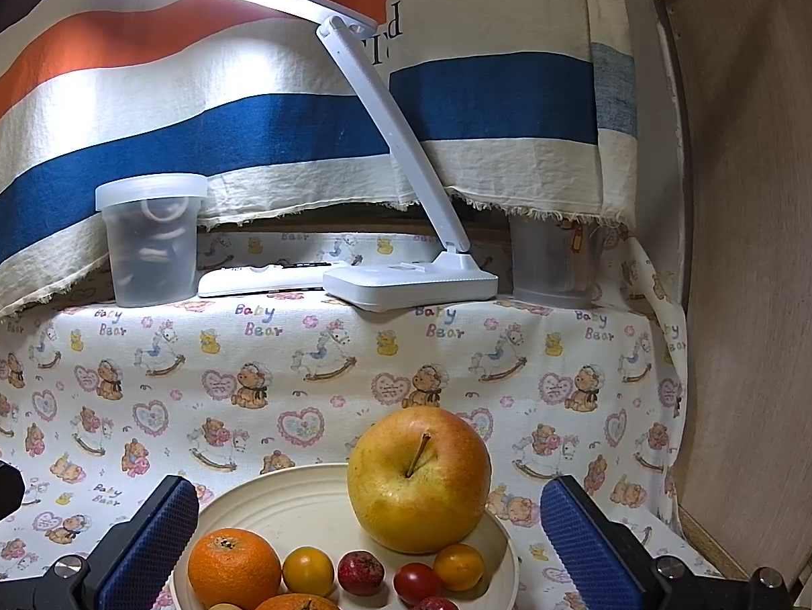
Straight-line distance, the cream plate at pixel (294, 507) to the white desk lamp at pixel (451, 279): 20 centimetres.
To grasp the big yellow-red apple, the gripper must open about 8 centimetres.
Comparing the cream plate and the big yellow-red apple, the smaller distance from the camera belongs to the big yellow-red apple.
